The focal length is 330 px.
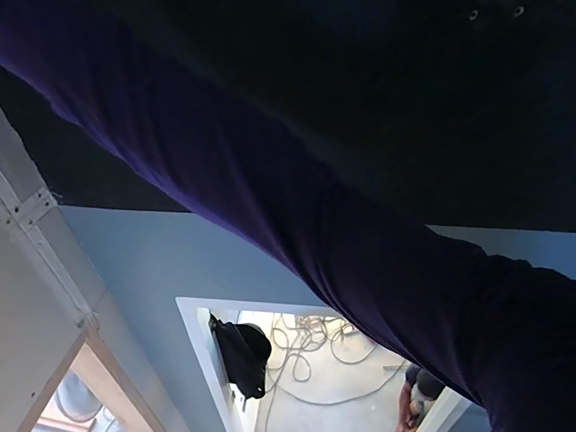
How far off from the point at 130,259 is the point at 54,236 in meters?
0.185

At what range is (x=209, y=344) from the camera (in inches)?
39.99

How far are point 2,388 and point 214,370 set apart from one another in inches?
22.70

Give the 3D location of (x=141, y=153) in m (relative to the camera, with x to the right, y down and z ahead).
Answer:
(-0.105, -0.044, 0.240)

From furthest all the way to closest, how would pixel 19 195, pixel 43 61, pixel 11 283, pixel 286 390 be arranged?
pixel 286 390, pixel 11 283, pixel 19 195, pixel 43 61

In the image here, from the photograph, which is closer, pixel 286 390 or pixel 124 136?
pixel 124 136

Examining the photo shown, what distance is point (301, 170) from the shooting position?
25.8 centimetres

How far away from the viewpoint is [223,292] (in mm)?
953

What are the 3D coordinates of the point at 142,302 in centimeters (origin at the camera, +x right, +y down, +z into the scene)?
(-39.7, 23.5, 91.2)

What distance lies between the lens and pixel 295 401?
2593 millimetres

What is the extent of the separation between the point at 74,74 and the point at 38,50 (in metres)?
0.023

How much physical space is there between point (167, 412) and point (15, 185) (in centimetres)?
116.6

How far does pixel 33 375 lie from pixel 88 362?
6.69 inches

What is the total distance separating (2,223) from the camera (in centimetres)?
57.1

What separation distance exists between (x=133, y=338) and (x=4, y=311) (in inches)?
14.99

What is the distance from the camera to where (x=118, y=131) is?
23.2 cm

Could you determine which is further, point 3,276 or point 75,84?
point 3,276

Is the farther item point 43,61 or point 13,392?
point 13,392

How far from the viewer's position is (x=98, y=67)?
0.693 feet

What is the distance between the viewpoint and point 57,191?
0.660 m

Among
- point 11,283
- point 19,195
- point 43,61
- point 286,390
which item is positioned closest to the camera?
point 43,61

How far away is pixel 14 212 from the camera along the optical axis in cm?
58.8

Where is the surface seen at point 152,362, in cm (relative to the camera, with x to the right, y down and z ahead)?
(-44.0, 47.7, 109.1)
